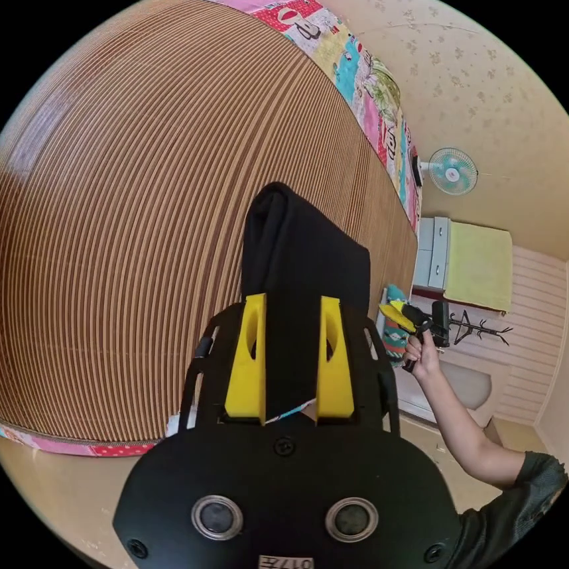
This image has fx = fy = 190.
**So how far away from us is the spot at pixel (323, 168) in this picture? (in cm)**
Looks like 30.4 cm.

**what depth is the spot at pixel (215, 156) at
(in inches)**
That's 7.0 in.

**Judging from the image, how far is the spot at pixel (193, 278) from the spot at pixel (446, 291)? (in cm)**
Roughly 233.1 cm.

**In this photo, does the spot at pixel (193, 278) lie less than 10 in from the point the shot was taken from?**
Yes

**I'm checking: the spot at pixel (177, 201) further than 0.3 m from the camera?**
No

